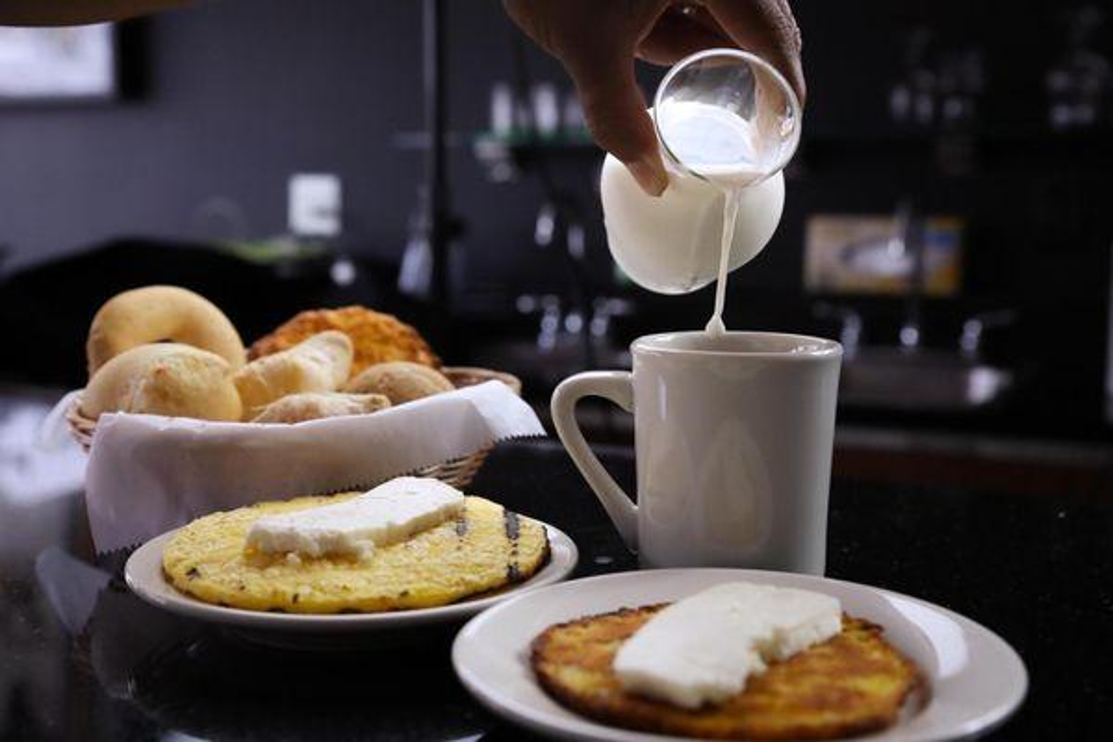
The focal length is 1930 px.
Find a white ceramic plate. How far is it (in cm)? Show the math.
Pixel: (277, 622)
Opposite edges: (140, 596), (574, 566)
Span in pixels = sqrt((574 - 140)**2 + (596 - 566)**2) = 435 px
Actual span ~ 16.0 cm
Depth = focal length * actual span / span in pixels = 1930 * 16.0 / 435 = 71.0 cm
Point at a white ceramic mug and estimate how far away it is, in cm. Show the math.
Pixel: (716, 447)
Opposite edges: (553, 396), (828, 485)
Span in pixels = sqrt((828 - 553)**2 + (485 - 396)**2) = 289 px
Actual span ~ 11.7 cm
Depth = focal length * actual span / span in pixels = 1930 * 11.7 / 289 = 78.1 cm
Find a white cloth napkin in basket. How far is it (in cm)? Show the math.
Pixel: (279, 459)
Opposite edges: (86, 488), (535, 414)
Span in pixels = sqrt((535 - 86)**2 + (488 - 414)**2) = 455 px
Actual span ~ 20.7 cm
Depth = focal length * actual span / span in pixels = 1930 * 20.7 / 455 = 87.8 cm
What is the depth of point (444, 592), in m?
0.703
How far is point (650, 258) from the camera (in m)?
0.895
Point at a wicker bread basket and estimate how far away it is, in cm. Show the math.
Pixel: (436, 470)
Opposite edges: (69, 425), (518, 392)
Span in pixels = sqrt((518 - 69)**2 + (425 - 392)**2) = 450 px
Actual span ~ 22.1 cm
Depth = focal length * actual span / span in pixels = 1930 * 22.1 / 450 = 94.8 cm
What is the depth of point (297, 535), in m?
0.725
